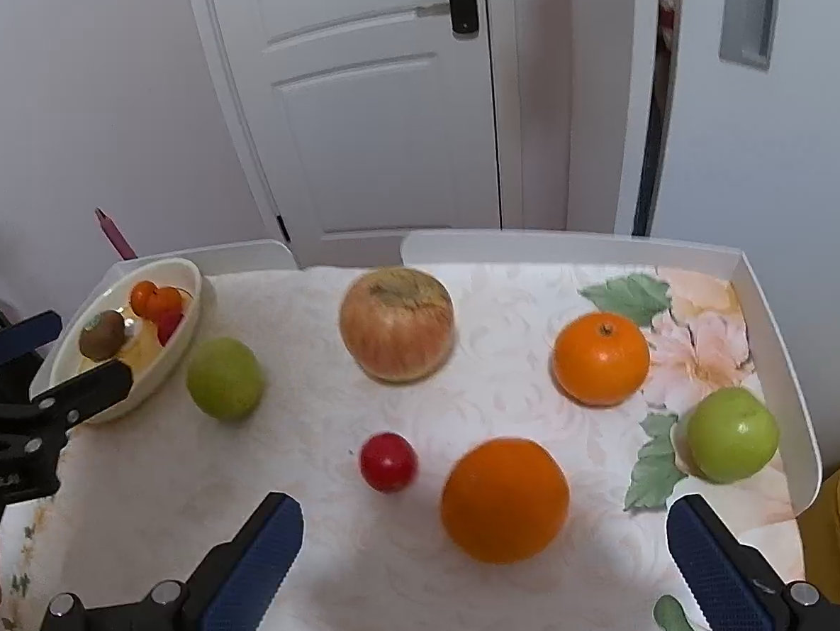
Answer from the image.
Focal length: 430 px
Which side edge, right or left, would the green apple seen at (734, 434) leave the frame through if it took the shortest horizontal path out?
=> right
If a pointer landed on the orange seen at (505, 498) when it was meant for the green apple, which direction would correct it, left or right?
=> right
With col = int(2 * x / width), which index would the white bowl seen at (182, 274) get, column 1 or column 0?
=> column 0
